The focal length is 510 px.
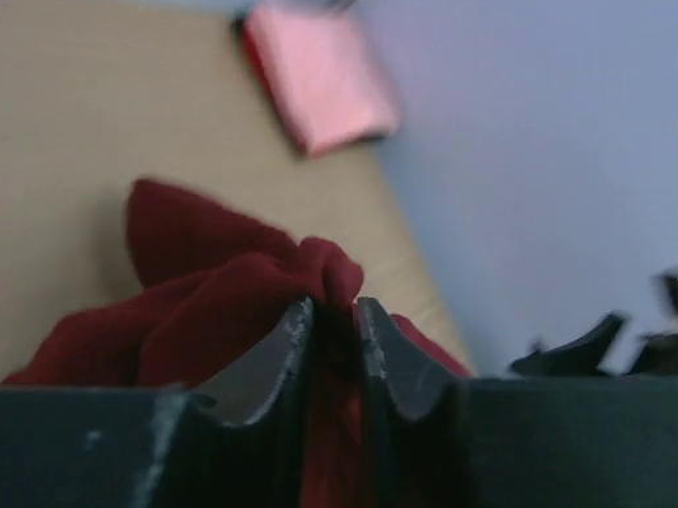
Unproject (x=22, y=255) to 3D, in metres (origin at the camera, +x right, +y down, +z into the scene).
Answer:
(-0.277, 0.001, 0.450)

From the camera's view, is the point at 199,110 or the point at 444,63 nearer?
the point at 199,110

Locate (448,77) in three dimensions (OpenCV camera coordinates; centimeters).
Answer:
(18.1, -29.0, 83.1)

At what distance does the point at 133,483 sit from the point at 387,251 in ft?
2.615

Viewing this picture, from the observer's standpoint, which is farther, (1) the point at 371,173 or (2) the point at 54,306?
(1) the point at 371,173

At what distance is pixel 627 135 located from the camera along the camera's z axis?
0.699 metres

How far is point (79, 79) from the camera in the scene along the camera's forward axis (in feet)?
1.821

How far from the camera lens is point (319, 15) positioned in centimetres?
84.9

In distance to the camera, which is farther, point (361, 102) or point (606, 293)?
point (361, 102)

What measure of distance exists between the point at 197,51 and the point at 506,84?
0.461 m

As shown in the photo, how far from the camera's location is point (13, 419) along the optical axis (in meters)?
0.033

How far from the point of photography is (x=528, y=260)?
2.703 ft

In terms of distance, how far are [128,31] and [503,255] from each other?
63.9cm

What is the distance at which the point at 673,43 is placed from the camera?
2.113 ft

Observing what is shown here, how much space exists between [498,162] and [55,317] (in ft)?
2.148

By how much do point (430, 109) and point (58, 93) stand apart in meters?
0.562

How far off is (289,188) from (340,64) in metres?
0.257

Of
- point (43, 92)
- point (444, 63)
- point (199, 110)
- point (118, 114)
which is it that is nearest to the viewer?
point (43, 92)

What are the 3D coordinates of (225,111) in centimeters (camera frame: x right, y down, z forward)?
(-15.4, -19.4, 69.4)

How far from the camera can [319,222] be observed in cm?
74.0

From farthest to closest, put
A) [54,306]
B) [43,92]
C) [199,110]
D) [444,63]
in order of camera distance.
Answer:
[444,63] > [199,110] > [43,92] > [54,306]

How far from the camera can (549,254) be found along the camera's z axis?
31.56 inches

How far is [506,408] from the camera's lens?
40 millimetres
